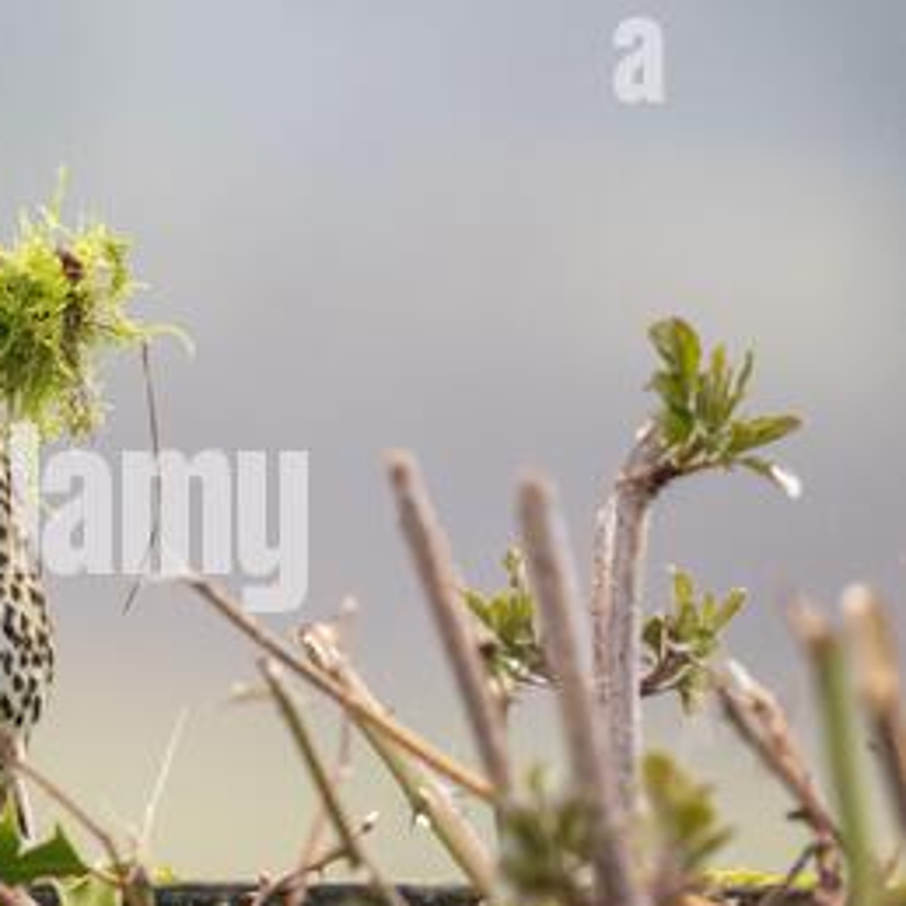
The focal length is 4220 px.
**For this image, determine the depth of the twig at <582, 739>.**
106.6 cm.

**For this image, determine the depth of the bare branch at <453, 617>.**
108.3 cm.

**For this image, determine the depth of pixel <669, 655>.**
154.8 cm.

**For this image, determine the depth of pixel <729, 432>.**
139.1 cm.

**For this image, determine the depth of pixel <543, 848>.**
108.6 cm.

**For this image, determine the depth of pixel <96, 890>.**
141.8 cm.

